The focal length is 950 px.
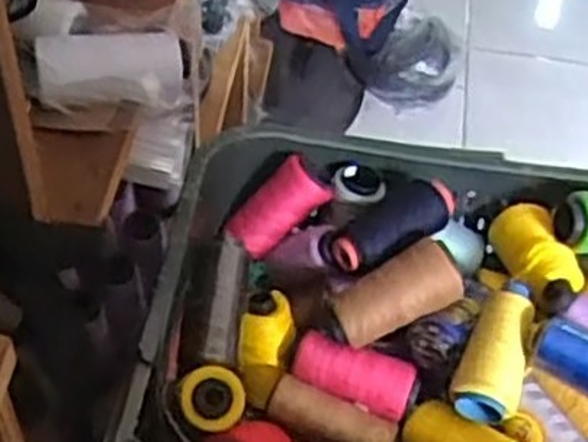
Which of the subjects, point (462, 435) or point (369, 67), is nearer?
point (462, 435)

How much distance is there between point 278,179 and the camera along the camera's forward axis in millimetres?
860

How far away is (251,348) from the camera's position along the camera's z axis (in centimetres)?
82.3

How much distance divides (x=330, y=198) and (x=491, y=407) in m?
0.232

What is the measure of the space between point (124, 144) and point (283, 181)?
221 millimetres

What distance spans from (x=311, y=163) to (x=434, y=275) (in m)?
0.160

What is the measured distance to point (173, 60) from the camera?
0.671 metres

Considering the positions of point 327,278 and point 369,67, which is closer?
point 327,278

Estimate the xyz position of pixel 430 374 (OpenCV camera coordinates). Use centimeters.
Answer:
(11.5, 12.9, 80.1)

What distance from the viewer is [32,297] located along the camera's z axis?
2.018ft

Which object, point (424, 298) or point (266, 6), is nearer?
point (424, 298)

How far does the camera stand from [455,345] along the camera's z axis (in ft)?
2.561

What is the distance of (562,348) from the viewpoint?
0.753 metres

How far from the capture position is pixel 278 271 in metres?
0.868

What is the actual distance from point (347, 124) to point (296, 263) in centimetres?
127.9

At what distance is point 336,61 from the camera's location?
1.881m

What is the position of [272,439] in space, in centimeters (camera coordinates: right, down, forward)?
(-1.8, 17.9, 78.0)

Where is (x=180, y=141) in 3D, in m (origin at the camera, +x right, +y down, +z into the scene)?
(-0.109, -0.076, 0.907)

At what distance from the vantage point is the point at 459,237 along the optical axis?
0.914 meters

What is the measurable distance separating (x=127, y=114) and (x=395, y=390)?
0.327 meters

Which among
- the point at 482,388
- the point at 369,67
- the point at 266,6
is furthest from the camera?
the point at 369,67

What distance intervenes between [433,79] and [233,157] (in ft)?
3.968

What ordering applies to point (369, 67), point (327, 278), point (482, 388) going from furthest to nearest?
point (369, 67) > point (327, 278) > point (482, 388)
